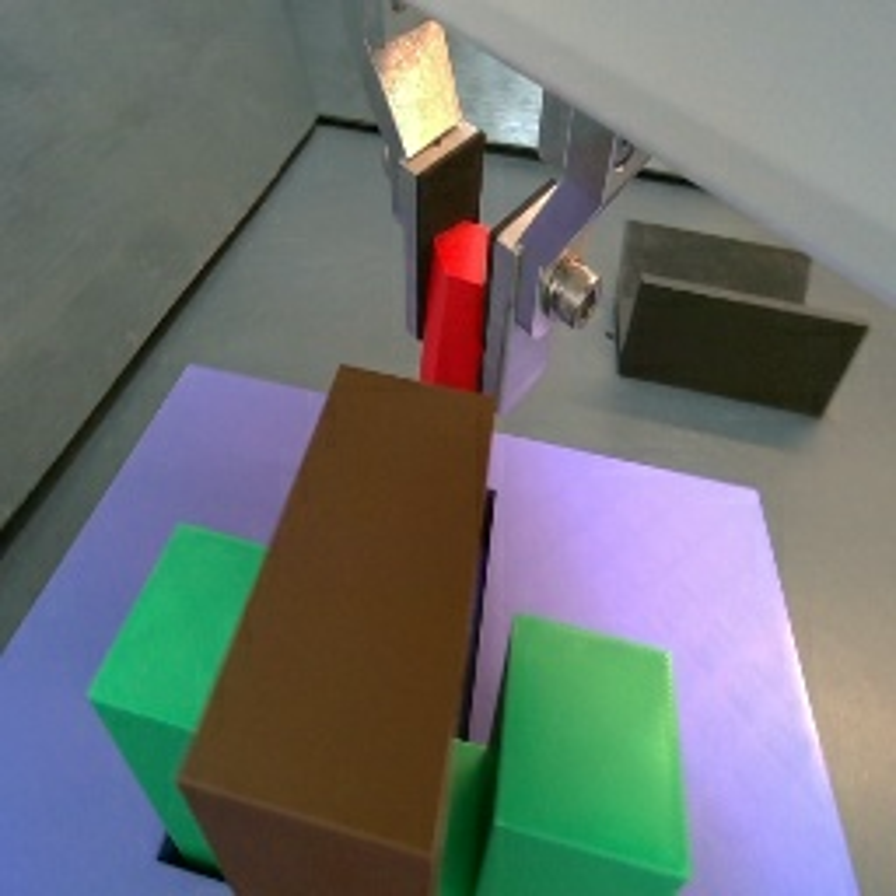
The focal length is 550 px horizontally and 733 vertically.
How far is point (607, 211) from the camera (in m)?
0.45
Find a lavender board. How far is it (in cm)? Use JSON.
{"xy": [680, 565], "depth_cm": 18.4}
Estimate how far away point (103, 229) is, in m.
0.31
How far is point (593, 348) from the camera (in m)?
0.34
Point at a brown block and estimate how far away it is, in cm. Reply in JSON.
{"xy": [320, 761], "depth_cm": 6.4}
